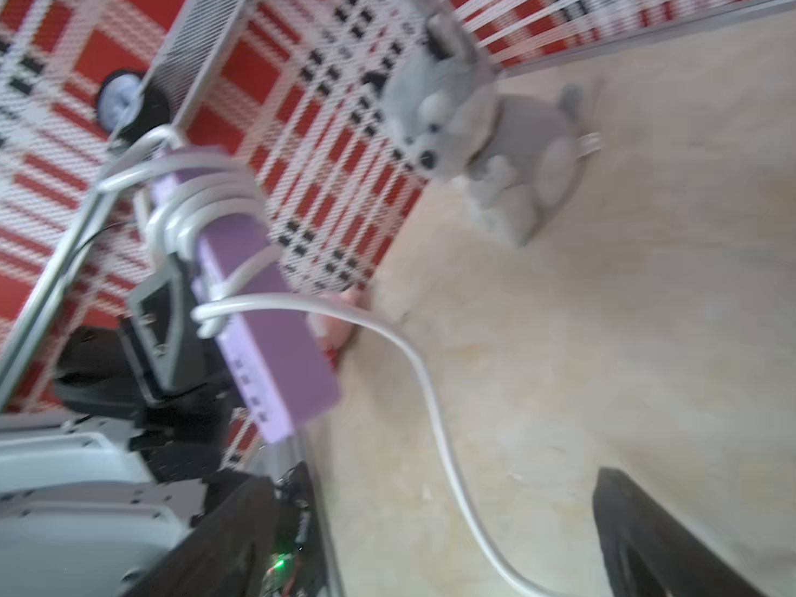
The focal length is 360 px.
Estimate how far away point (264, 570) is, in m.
0.090
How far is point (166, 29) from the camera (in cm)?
53.2
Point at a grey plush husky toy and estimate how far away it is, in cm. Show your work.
Location: (476, 137)
Edges: (412, 54), (569, 193)
Size in pixels = √((569 − 412)² + (193 − 54)²) = 210 px
Actual size ≈ 21.8 cm
Distance from the camera = focal length × actual size ÷ size in pixels = 360 × 21.8 ÷ 210 = 37.4 cm
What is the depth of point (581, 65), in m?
0.523
